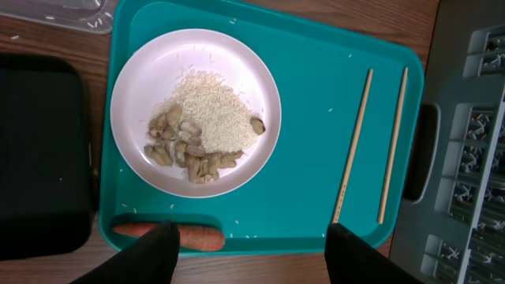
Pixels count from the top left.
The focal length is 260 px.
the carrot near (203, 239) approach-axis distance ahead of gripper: 15.1 centimetres
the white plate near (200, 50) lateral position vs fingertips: 5.8 centimetres to the left
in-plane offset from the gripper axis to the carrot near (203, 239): 5.8 centimetres to the left; 16.4 centimetres down
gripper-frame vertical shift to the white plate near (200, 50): 3.9 centimetres up
